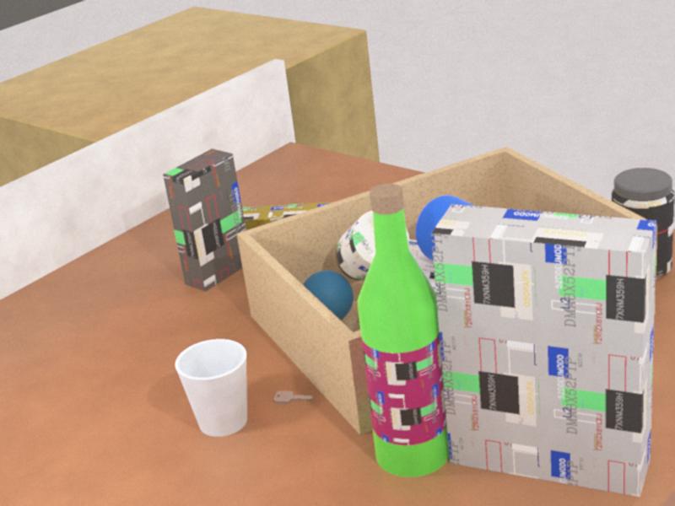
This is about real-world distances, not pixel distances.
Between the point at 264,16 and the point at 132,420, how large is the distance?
1.77 m

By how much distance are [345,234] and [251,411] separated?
24.3 cm

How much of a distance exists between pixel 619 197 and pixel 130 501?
0.68 m

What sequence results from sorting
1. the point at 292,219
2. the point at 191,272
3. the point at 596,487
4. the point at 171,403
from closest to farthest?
the point at 596,487
the point at 171,403
the point at 292,219
the point at 191,272

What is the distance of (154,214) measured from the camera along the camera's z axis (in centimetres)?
172.7

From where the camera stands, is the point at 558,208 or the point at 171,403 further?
the point at 558,208

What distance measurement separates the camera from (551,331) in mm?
1002

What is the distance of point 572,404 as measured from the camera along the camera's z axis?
3.383 feet

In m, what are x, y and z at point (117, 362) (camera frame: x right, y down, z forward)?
(-0.270, 0.134, 1.366)

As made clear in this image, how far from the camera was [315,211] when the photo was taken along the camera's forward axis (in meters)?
1.40

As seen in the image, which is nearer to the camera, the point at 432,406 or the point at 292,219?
the point at 432,406

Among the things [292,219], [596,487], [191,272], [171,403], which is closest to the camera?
[596,487]

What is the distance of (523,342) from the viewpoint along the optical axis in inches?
40.14

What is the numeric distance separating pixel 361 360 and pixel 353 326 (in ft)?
0.74

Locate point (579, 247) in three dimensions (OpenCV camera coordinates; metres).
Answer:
(0.207, -0.005, 0.950)

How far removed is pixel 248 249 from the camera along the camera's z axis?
52.98 inches

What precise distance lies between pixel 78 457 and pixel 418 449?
37.7cm

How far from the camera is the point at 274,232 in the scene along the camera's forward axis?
138.1cm

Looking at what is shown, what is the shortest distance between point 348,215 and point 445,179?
14.5cm

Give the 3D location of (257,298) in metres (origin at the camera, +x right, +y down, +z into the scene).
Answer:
(-0.099, 0.057, 1.376)

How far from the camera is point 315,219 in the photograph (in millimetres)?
1402

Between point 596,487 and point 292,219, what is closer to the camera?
point 596,487

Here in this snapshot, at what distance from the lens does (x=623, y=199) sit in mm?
1355
